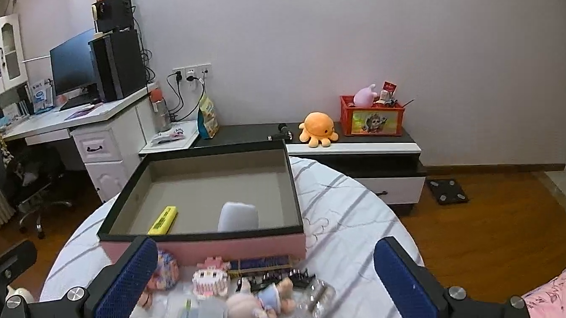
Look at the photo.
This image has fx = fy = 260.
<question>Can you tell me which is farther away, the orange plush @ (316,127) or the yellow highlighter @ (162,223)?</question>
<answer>orange plush</answer>
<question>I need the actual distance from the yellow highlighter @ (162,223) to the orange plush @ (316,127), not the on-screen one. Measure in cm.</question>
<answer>97.1</answer>
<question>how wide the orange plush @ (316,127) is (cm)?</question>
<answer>15.2</answer>
